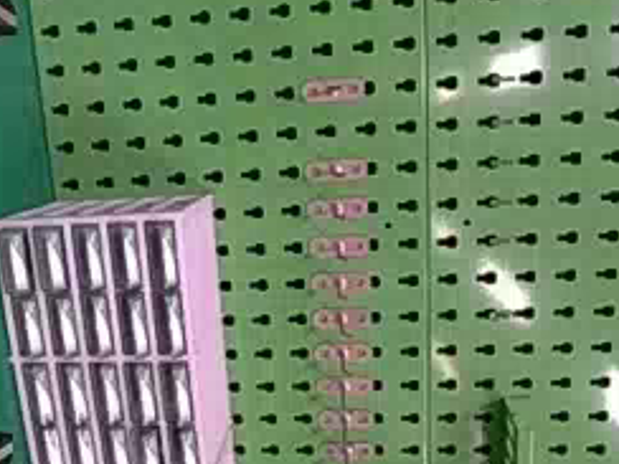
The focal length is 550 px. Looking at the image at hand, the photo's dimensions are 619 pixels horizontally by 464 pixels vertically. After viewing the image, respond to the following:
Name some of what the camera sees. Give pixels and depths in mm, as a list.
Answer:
- cabinet (214, 305): 702 mm

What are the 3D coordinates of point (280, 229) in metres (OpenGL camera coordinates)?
(-0.039, 0.003, -0.719)

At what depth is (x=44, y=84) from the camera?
2.273ft

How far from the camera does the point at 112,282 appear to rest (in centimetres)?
57.8

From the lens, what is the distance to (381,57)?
2.200 feet

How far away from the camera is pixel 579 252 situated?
2.327 feet

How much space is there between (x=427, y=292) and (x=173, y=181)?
36.5 cm

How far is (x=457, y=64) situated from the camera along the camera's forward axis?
66.9cm

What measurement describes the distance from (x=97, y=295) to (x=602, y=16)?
65.7cm

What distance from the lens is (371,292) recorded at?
2.399ft

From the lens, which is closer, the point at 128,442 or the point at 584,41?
the point at 128,442

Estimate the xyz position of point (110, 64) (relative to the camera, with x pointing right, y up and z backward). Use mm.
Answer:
(-256, 215, -685)

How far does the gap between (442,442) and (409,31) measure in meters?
0.548

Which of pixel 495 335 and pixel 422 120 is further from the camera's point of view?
pixel 495 335

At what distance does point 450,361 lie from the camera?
2.448ft

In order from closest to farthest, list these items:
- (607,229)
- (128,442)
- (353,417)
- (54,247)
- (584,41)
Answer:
(54,247)
(128,442)
(584,41)
(607,229)
(353,417)

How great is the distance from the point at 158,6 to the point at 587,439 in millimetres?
802

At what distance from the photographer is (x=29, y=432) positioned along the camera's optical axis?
2.042ft
